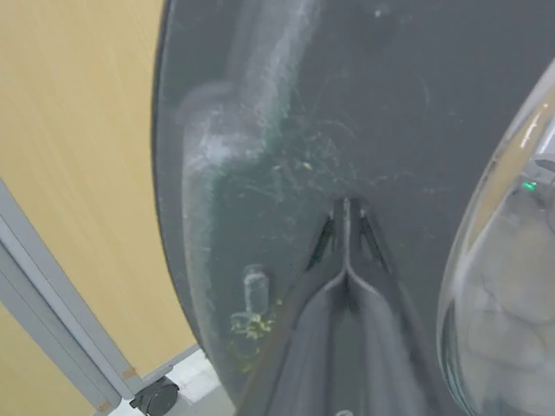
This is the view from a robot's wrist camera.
Q1. Can you estimate how far the surface at [40, 51] is from the door near [78, 70]? Roughly is fine.
A1. Estimated: 3 cm.

Q2. Please compute the straight-line distance between the surface at [87, 383] and the surface at [60, 368]. Roughly is fine.
A2. I'd say 5 cm.

Q3. Depth check: which is nearer the camera, the surface at [148, 310] or the surface at [40, 51]?
A3. I'd say the surface at [40, 51].

Q4. Which is closer to where the photo was taken from, the door near [78, 70] or the surface at [73, 262]?
A4. The door near [78, 70] is nearer.

Q5. Depth estimate for the surface at [86, 151], please. Roughly is fine.
A5. Around 44 cm.

Q6. What's the distance from my viewpoint to the surface at [27, 242]? Roughly is fine.
A6. I'd estimate 46 cm.

